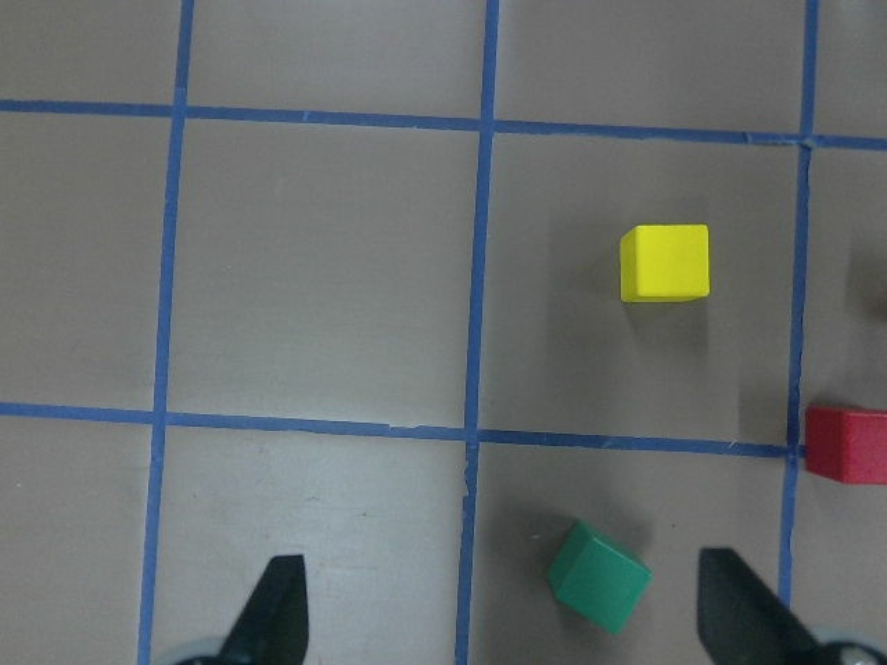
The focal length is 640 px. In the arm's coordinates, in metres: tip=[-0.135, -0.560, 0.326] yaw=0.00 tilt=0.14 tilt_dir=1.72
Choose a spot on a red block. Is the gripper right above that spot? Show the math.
Red block: at (846, 437)
Going straight down, the gripper lands at: (473, 423)
Error right in the picture ≈ 0.253 m
Error up in the picture ≈ -0.007 m
Picture right, in the arm's axes = (cos(yaw), sin(yaw)) = (cos(0.00), sin(0.00)) = (1.000, 0.000)
Picture up, in the arm's axes = (-sin(yaw), cos(yaw)) = (0.000, 1.000)
Move = error right × picture right + error up × picture up = 0.253 × (1.000, 0.000) + (-0.007) × (0.000, 1.000) = (0.253, -0.007) m
Goal = tip + move = (-0.135, -0.560) + (0.253, -0.007) = (0.118, -0.567) m
Distance to move = √(0.253² + (-0.007)²) = 0.253 m
Lined up (within 0.02 m)? 0.253 ≥ 0.02, so no
